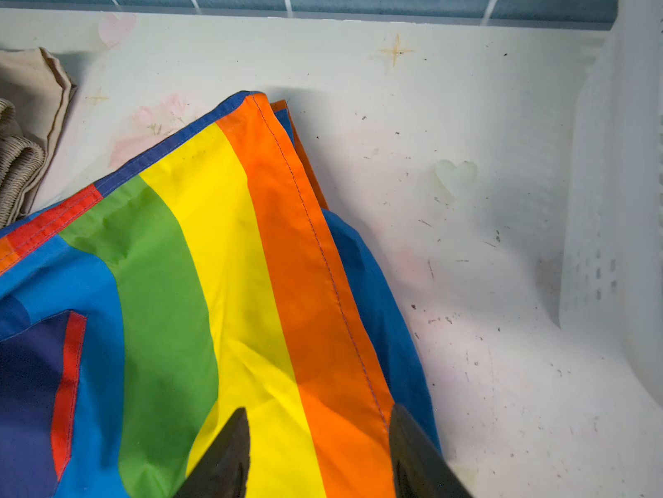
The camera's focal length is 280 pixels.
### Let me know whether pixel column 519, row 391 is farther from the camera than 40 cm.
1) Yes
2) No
2) No

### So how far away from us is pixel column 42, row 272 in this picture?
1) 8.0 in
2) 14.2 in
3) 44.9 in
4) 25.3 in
1) 8.0 in

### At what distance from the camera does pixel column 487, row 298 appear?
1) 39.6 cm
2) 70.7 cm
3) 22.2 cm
3) 22.2 cm

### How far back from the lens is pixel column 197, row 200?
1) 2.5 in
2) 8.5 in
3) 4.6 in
2) 8.5 in

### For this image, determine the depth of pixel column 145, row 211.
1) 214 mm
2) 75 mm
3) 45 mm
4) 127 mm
1) 214 mm

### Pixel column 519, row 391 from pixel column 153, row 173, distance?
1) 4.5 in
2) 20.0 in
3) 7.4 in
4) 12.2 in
4) 12.2 in

